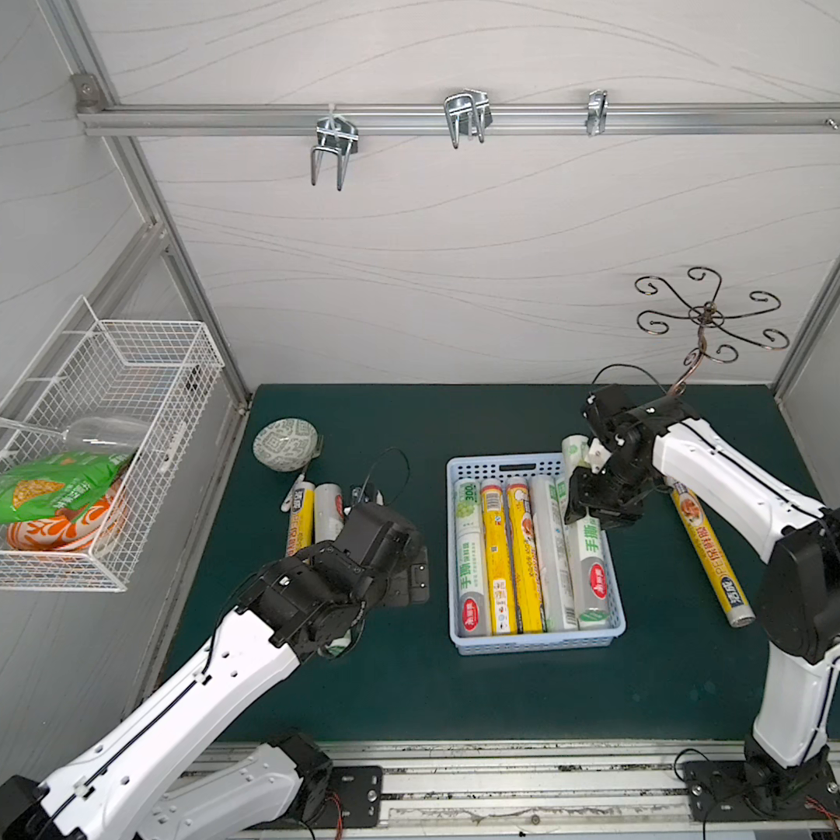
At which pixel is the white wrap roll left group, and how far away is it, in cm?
(546, 514), 98.1 cm
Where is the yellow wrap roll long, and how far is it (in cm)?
(496, 535), 96.3 cm
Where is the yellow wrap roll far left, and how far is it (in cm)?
(302, 496), 101.3 cm
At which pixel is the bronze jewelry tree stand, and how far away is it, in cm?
(705, 315), 90.4 cm
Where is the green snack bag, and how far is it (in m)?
(60, 481), 0.559 m
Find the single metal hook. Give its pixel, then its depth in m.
(595, 123), 0.797 m
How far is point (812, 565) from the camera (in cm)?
49.5
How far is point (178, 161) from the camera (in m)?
0.88
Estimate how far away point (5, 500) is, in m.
0.53
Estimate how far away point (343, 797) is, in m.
0.74
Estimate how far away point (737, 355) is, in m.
0.82
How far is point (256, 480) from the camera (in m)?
1.07
